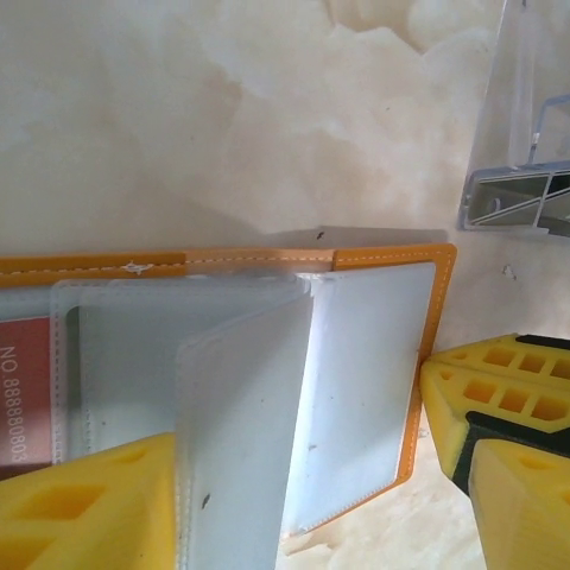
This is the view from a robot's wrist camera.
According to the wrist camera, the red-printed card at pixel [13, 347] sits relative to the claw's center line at 0.019 m up.
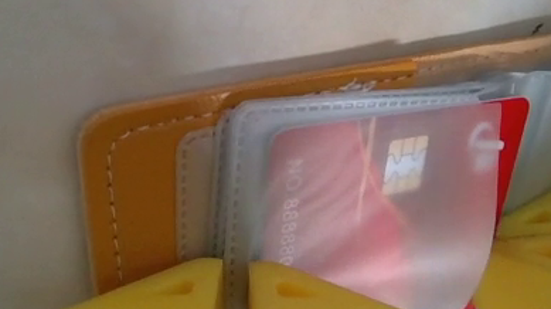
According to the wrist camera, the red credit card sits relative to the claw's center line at 0.010 m up.
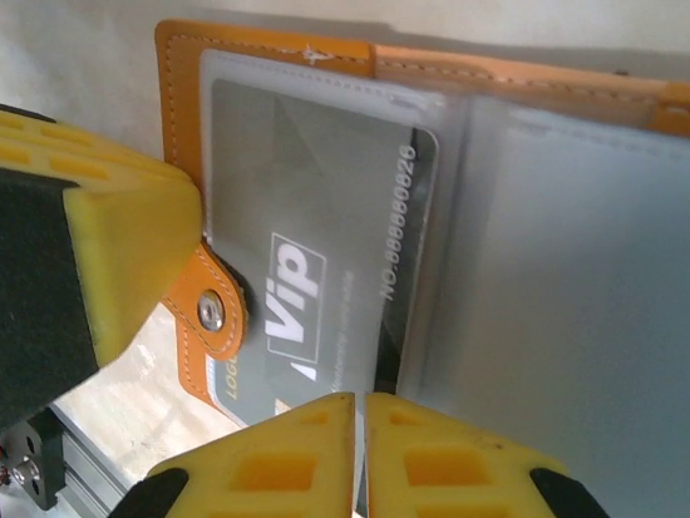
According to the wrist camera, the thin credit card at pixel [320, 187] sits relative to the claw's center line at 0.040 m up.
